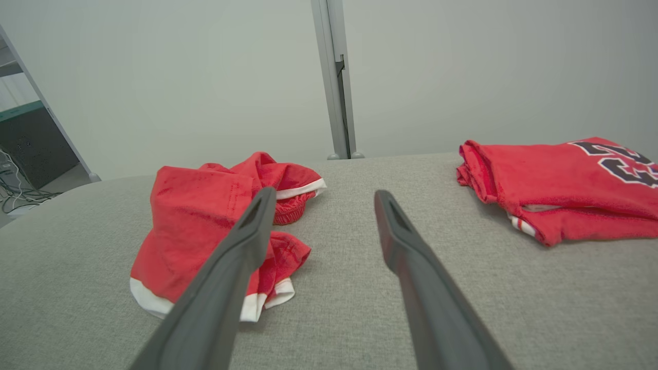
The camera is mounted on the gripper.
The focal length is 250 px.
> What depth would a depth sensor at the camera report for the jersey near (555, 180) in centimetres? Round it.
24 cm.
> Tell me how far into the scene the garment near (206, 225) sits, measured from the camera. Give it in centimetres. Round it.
20 cm.
